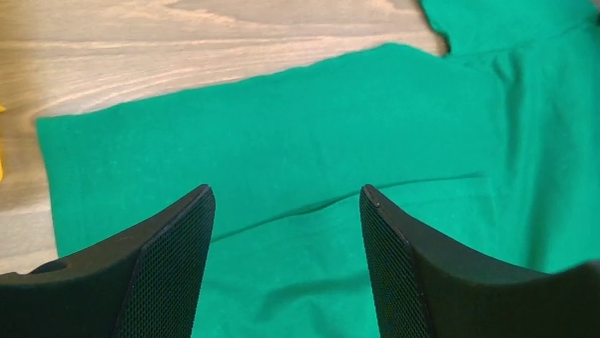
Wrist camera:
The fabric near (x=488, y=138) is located 0.291 m from the end effector's fingertips.
